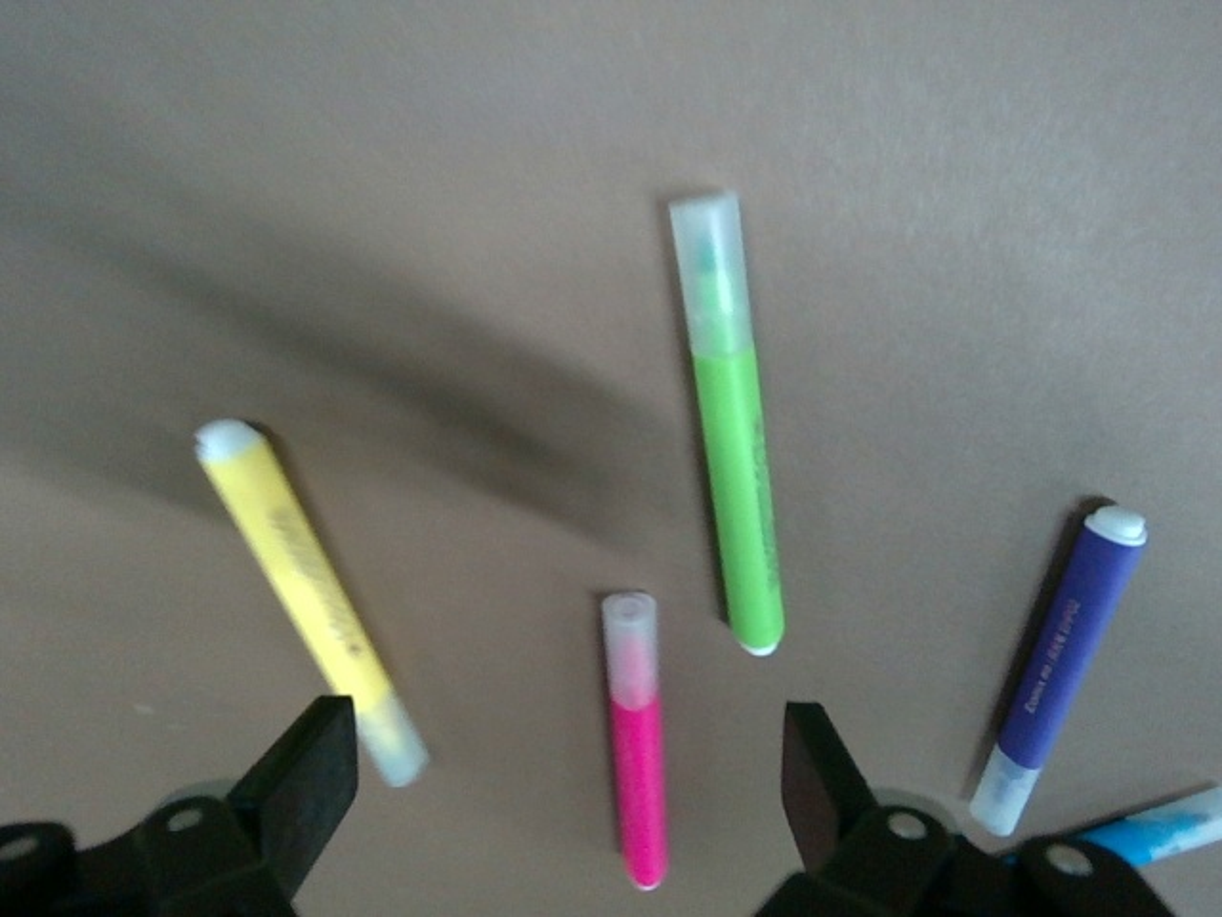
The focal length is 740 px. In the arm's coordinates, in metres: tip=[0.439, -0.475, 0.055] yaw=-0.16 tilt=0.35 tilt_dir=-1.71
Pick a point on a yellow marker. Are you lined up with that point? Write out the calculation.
Yellow marker: pixel (308, 595)
Going straight down, the gripper lands at: (578, 588)
Error right in the image ≈ -0.074 m
Error up in the image ≈ 0.008 m
Image right, in the arm's axes = (cos(yaw), sin(yaw)) = (cos(-0.16), sin(-0.16)) = (0.987, -0.159)
Image up, in the arm's axes = (-sin(yaw), cos(yaw)) = (0.159, 0.987)
Move = error right × image right + error up × image up = -0.074 × (0.987, -0.159) + 0.008 × (0.159, 0.987) = (-0.072, 0.020) m
Target = tip + move = (0.439, -0.475) + (-0.072, 0.020) = (0.367, -0.455) m
Length of the move = √((-0.072)² + 0.020²) = 0.075 m
Lined up (within 0.02 m)? 0.075 ≥ 0.02, so no
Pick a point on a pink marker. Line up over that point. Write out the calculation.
Pink marker: pixel (636, 768)
Going straight down, the gripper lands at: (578, 588)
Error right in the image ≈ 0.017 m
Error up in the image ≈ -0.068 m
Image right, in the arm's axes = (cos(yaw), sin(yaw)) = (cos(-0.16), sin(-0.16)) = (0.987, -0.159)
Image up, in the arm's axes = (-sin(yaw), cos(yaw)) = (0.159, 0.987)
Move = error right × image right + error up × image up = 0.017 × (0.987, -0.159) + (-0.068) × (0.159, 0.987) = (0.006, -0.070) m
Target = tip + move = (0.439, -0.475) + (0.006, -0.070) = (0.445, -0.545) m
Length of the move = √(0.006² + (-0.070)²) = 0.070 m
Lined up before moving (within 0.02 m)? 0.070 ≥ 0.02, so no
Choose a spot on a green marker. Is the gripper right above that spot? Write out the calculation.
Green marker: pixel (736, 451)
Going straight down, the gripper lands at: (578, 588)
Error right in the image ≈ 0.043 m
Error up in the image ≈ 0.050 m
Image right, in the arm's axes = (cos(yaw), sin(yaw)) = (cos(-0.16), sin(-0.16)) = (0.987, -0.159)
Image up, in the arm's axes = (-sin(yaw), cos(yaw)) = (0.159, 0.987)
Move = error right × image right + error up × image up = 0.043 × (0.987, -0.159) + 0.050 × (0.159, 0.987) = (0.050, 0.043) m
Target = tip + move = (0.439, -0.475) + (0.050, 0.043) = (0.489, -0.432) m
Length of the move = √(0.050² + 0.043²) = 0.066 m
Lined up (within 0.02 m)? 0.066 ≥ 0.02, so no
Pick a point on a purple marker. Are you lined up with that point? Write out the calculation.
Purple marker: pixel (1056, 669)
Going straight down, the gripper lands at: (578, 588)
Error right in the image ≈ 0.146 m
Error up in the image ≈ -0.029 m
Image right, in the arm's axes = (cos(yaw), sin(yaw)) = (cos(-0.16), sin(-0.16)) = (0.987, -0.159)
Image up, in the arm's axes = (-sin(yaw), cos(yaw)) = (0.159, 0.987)
Move = error right × image right + error up × image up = 0.146 × (0.987, -0.159) + (-0.029) × (0.159, 0.987) = (0.139, -0.052) m
Target = tip + move = (0.439, -0.475) + (0.139, -0.052) = (0.578, -0.527) m
Length of the move = √(0.139² + (-0.052)²) = 0.148 m
Lined up (within 0.02 m)? 0.148 ≥ 0.02, so no
